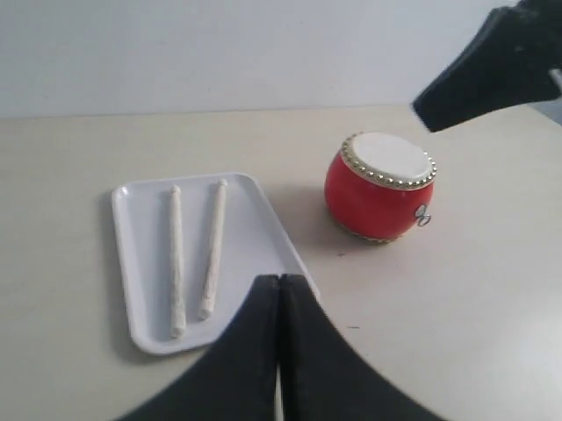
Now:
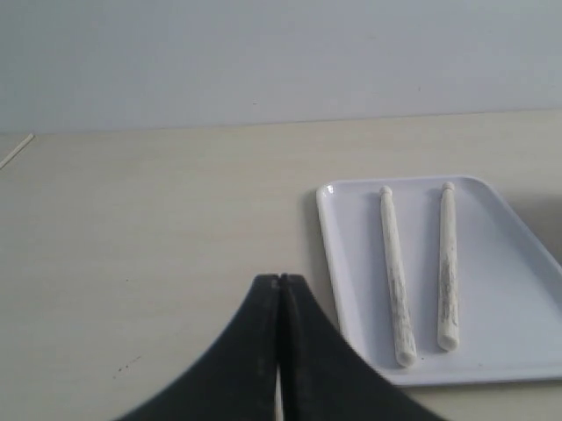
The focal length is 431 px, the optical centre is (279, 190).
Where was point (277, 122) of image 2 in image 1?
[72, 114]
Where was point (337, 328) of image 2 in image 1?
[125, 316]
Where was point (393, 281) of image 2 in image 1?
[174, 270]
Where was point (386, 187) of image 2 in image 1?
[176, 186]
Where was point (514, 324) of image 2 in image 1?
hidden
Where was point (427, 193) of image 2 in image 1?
[208, 189]
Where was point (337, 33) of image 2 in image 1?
[128, 36]
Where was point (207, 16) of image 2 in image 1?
out of view
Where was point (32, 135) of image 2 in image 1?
out of view
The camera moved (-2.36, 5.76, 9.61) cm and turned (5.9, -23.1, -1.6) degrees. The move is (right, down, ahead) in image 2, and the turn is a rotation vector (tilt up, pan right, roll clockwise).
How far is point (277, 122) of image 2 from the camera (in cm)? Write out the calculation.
In image 1: (72, 114)
Lens distortion: small
With the camera's turn undone = (72, 114) rotated by (-5.9, 23.1, 1.6) degrees = (262, 162)
Disparity in y = 162 - 122 = 40 px
Pixels from centre = 162 - 190 = -28 px
Depth = (focal length * move down - pixels from centre * move ahead) / disparity = (431 * 5.76 - (-28) * 9.61) / 40 = (2482.56 - (-269.08)) / 40 = 2751.64 / 40 = 68.8 cm
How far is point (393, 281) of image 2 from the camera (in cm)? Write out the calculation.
In image 1: (174, 270)
Lens distortion: small
With the camera's turn undone = (174, 270) rotated by (-5.9, 23.1, 1.6) degrees = (347, 315)
Disparity in x = 347 - 393 = -46 px
Pixels from centre = 347 - 279 = 68 px
Depth = (focal length * move right - pixels from centre * move ahead) / disparity = (431 * (-2.36) - 68 * 9.61) / (-46) = (-1017.16 - 653.48) / (-46) = -1670.64 / (-46) = 36.3 cm
